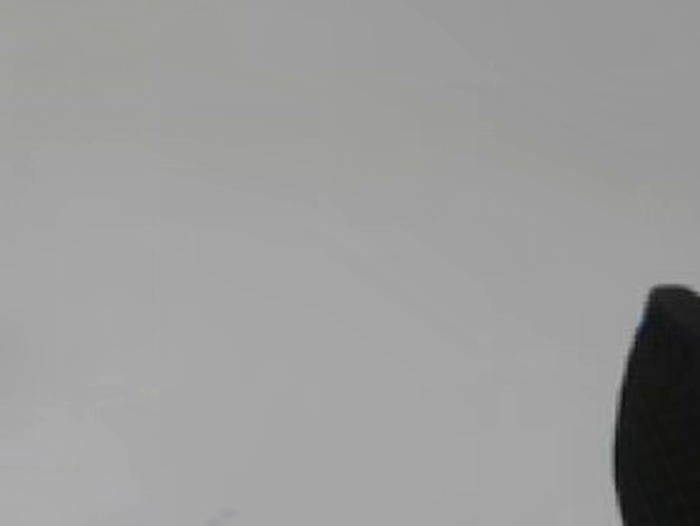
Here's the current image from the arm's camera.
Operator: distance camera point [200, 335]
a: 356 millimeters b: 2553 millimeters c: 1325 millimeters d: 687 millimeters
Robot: a
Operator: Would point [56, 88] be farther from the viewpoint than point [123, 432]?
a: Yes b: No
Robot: a
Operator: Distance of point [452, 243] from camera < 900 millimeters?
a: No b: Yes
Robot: b
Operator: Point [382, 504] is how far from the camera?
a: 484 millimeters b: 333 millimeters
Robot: b
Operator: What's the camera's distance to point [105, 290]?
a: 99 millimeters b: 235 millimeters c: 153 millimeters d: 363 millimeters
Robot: d
